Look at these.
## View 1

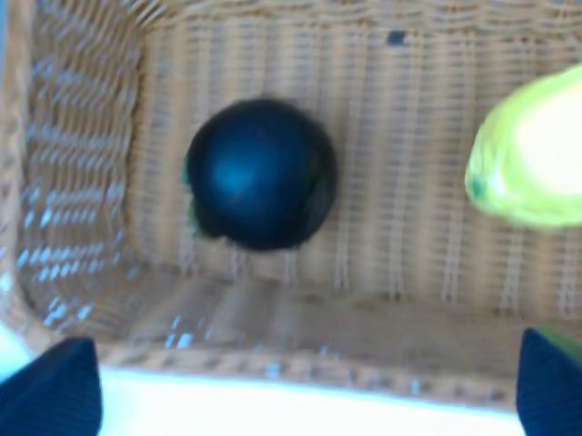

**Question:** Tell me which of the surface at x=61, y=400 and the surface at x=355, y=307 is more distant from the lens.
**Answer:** The surface at x=355, y=307, I'd say.

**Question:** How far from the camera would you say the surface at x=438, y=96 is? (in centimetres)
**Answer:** Approximately 27.2cm.

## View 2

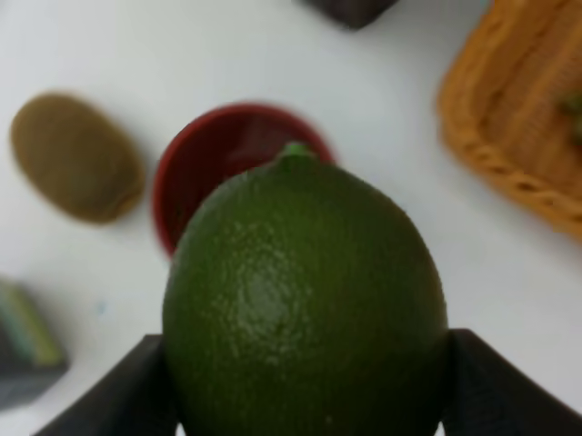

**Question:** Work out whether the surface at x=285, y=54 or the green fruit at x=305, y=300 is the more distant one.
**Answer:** The surface at x=285, y=54 sits farther back.

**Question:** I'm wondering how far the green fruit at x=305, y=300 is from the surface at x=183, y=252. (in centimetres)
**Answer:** Roughly 2.8cm.

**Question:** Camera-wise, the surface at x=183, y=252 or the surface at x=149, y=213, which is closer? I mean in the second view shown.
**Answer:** Going with the surface at x=183, y=252.

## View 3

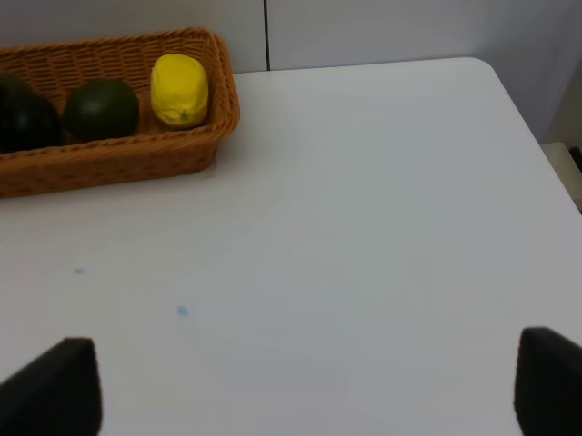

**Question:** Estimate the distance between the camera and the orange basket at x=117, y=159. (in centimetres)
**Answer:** Approximately 50.3cm.

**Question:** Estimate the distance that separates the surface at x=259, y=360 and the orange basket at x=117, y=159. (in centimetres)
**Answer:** The distance is about 22.7cm.

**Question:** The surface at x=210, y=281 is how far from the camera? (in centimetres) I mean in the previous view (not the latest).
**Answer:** 9.3cm, roughly.

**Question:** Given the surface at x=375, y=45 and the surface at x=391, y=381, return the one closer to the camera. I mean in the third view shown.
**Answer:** The surface at x=391, y=381 sits closer.

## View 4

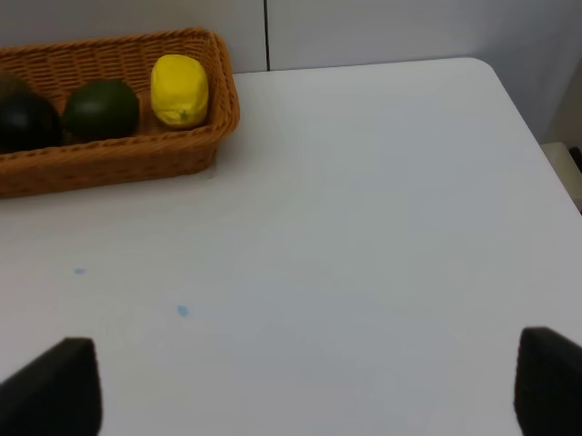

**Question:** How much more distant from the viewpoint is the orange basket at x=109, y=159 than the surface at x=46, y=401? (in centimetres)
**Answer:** Something like 39.0cm.

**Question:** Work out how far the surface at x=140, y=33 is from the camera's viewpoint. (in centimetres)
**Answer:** Estimated at 62.0cm.

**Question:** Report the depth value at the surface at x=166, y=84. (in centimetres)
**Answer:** Maybe 54.2cm.

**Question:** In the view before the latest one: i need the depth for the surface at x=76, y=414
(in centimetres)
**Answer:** Roughly 10.7cm.

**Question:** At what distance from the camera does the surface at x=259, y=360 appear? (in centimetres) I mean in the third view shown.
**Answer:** I'd estimate 41.6cm.

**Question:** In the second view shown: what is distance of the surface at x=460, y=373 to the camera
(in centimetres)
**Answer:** Around 10.4cm.

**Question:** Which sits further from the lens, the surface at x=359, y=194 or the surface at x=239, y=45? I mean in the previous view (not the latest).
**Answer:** Probably the surface at x=239, y=45.

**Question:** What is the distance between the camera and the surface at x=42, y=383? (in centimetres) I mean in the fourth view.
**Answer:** Depth: 9.5cm.

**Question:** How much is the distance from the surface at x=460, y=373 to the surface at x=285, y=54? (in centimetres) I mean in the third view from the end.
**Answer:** 27.6cm

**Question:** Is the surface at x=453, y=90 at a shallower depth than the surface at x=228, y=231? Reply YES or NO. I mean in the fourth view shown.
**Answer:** NO

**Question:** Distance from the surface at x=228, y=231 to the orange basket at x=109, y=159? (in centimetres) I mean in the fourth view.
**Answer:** That's roughly 12.2cm.

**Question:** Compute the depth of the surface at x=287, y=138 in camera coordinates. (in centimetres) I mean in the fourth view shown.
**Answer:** Roughly 59.5cm.

